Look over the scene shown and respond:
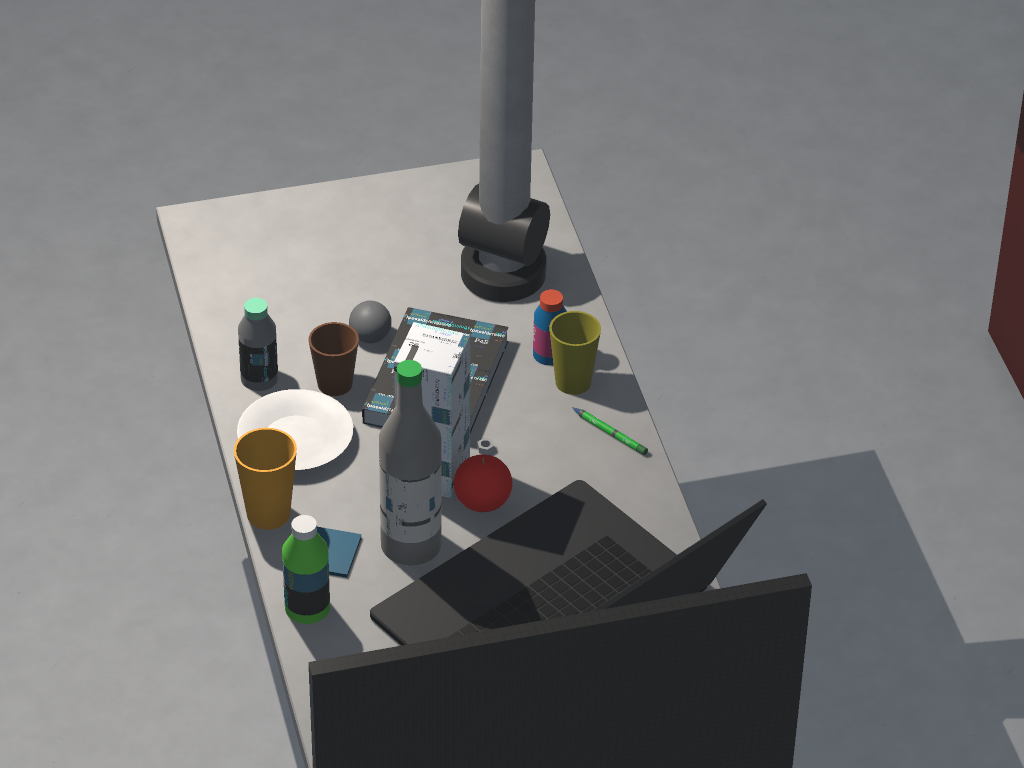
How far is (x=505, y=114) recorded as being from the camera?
4399mm

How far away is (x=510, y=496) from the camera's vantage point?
4.327 metres

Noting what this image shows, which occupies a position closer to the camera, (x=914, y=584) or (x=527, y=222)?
(x=527, y=222)

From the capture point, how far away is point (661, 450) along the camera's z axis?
439.1cm

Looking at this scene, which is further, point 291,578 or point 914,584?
point 914,584

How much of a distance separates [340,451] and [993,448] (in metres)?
1.643

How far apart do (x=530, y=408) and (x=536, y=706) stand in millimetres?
670

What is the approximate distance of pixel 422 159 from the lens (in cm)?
616.7

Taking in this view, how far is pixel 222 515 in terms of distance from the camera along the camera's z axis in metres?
5.507

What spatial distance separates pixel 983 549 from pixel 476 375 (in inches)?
52.45

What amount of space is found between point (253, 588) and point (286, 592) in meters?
1.256

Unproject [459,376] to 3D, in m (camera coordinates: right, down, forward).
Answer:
(-0.065, -0.009, 4.217)

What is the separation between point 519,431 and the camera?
4.413 meters

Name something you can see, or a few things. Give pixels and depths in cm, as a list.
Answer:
- plate (303, 422): 441.4 cm
- pen (611, 431): 440.2 cm

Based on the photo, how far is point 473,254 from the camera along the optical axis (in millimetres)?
4611

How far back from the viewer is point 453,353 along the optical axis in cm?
420.0

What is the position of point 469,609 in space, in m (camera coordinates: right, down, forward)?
(-0.052, 0.276, 4.168)

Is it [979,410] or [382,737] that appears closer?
[382,737]
